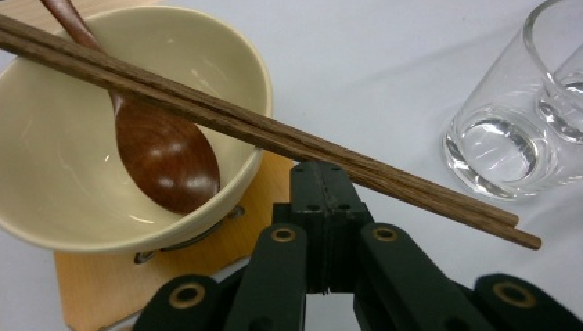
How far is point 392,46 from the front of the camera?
9.21 inches

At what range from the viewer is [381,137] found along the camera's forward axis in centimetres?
19.7

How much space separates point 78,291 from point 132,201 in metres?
0.051

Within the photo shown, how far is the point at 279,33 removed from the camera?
0.240m

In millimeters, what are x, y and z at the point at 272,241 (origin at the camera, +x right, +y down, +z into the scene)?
(-4, 17, 68)

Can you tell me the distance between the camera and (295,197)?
0.278 ft

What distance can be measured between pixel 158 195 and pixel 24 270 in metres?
0.089

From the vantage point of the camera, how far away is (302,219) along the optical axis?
3.08 inches

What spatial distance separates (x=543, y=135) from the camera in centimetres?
12.8

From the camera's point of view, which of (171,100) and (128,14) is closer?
(171,100)

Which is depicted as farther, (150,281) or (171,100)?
(150,281)

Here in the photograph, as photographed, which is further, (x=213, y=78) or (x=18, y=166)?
(x=213, y=78)

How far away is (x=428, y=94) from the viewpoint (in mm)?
213

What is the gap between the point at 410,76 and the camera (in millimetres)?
220

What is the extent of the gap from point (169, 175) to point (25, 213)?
5.6 cm

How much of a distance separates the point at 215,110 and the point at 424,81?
0.173 meters

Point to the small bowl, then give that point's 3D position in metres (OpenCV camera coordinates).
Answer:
(51,137), at (-0.118, -0.014, 0.146)

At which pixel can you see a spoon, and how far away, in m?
(166, 155), 0.149 m

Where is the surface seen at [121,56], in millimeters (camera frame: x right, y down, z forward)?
(-91, -59, 159)
